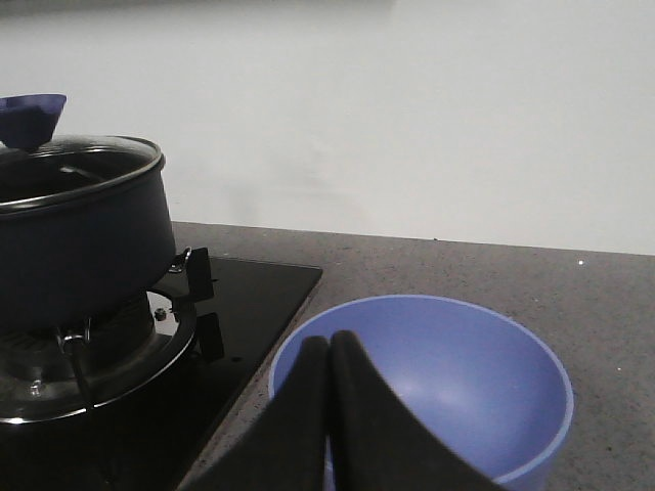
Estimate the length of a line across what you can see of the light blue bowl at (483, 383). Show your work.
Actual size ≈ 14.8 cm
Edges: (304, 323), (568, 427)
Size in the image = √((568 − 304)² + (427 − 323)²) = 284 px
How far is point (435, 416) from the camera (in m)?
0.307
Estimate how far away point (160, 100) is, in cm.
60.8
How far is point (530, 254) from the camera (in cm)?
53.1
